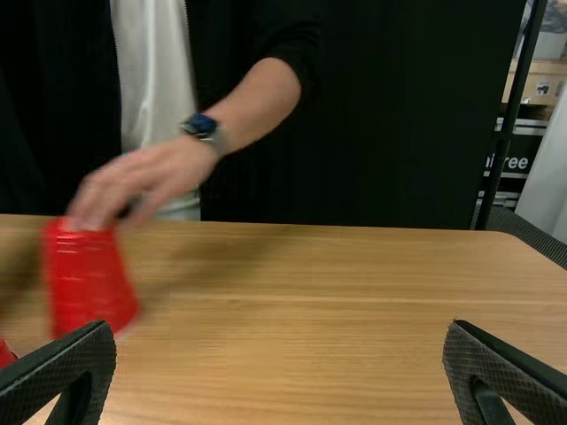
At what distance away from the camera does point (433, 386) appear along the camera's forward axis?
314 mm

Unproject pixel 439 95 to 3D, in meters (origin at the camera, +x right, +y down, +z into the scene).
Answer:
(0.407, -0.299, 0.857)

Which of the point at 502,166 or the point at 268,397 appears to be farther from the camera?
the point at 502,166

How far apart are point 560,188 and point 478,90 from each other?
1.294 metres

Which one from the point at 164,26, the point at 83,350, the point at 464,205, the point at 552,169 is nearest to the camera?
the point at 83,350

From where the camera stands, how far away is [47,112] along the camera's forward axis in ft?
1.984

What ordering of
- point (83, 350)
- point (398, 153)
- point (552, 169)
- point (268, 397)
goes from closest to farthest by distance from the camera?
point (83, 350)
point (268, 397)
point (398, 153)
point (552, 169)

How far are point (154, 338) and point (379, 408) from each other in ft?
0.751

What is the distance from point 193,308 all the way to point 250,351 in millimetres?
98

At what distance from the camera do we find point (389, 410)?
0.290 m

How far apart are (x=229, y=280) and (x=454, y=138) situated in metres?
0.759

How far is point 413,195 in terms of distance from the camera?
96.8 centimetres

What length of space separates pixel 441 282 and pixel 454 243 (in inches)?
5.77

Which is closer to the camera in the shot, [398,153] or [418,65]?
[418,65]

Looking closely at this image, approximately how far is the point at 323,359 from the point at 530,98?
2.029 metres

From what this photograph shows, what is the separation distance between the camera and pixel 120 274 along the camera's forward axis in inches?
14.11

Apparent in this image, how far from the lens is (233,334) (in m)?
0.369

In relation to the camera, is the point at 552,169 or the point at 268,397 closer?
the point at 268,397

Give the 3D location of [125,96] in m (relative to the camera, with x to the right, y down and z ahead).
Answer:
(-0.269, -0.209, 0.602)

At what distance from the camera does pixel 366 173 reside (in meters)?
0.917

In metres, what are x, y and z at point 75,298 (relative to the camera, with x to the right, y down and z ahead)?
(-0.197, 0.083, 0.332)

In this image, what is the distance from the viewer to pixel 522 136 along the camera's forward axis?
180.5 cm

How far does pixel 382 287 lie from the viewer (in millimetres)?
462
